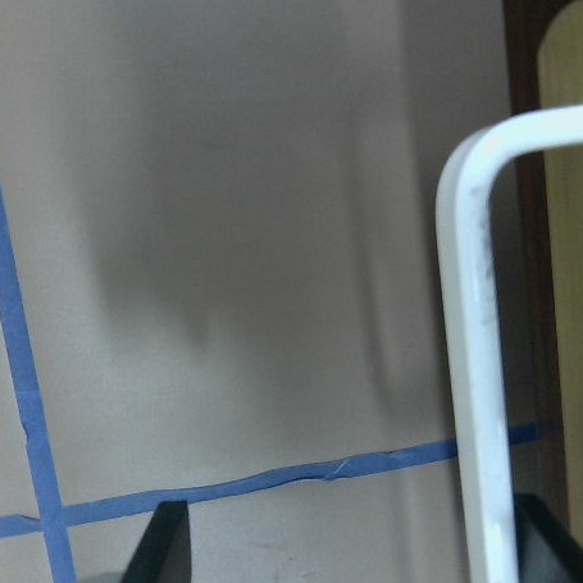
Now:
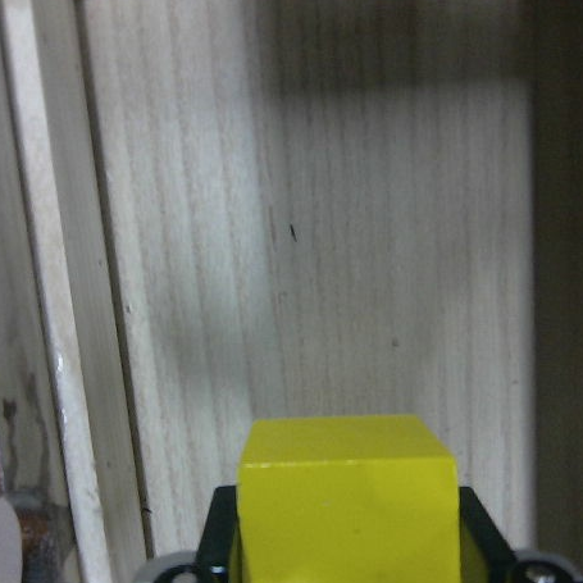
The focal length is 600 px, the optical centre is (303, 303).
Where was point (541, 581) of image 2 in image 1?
on the gripper
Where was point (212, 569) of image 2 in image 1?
on the gripper
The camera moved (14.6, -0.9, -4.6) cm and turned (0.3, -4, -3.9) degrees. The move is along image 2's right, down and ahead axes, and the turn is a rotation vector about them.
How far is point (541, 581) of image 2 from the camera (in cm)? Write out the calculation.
Match in image 1: it moves with the camera, so can't triangulate
Depth by eye ≈ 11.0 cm
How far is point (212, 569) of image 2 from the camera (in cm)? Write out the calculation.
Match in image 1: it moves with the camera, so can't triangulate
Depth by eye ≈ 11.6 cm
